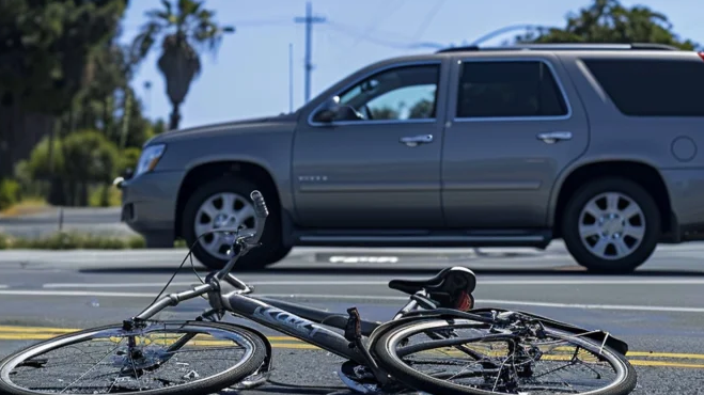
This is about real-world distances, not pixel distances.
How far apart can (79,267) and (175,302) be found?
810cm

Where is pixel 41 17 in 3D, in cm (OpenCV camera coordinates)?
(-947, -550, 3668)

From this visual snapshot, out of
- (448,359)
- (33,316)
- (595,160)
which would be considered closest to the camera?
(448,359)

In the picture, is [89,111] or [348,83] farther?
[89,111]

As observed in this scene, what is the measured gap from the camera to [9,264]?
13250 mm

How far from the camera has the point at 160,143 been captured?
10708mm

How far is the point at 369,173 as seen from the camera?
10.1 m

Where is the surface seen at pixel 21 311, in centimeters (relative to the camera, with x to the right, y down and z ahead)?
(-201, 69, 734)

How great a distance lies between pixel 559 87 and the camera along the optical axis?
396 inches

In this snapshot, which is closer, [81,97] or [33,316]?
[33,316]

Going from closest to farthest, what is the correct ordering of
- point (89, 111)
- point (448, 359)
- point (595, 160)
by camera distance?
point (448, 359) → point (595, 160) → point (89, 111)

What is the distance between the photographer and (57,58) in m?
38.7

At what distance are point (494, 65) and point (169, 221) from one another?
3.17 metres

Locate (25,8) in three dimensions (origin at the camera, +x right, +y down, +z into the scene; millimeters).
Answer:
(-9846, -5726, 36300)

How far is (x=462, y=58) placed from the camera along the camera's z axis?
33.7ft

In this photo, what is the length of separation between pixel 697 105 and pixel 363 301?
13.1 feet

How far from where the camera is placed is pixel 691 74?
10015 mm

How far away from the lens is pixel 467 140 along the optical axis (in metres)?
9.94

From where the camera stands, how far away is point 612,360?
14.4 feet

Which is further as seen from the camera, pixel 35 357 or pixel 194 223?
pixel 194 223

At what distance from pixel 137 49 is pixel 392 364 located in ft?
162

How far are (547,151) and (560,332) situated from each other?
5533mm

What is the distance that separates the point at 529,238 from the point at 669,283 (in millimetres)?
1516
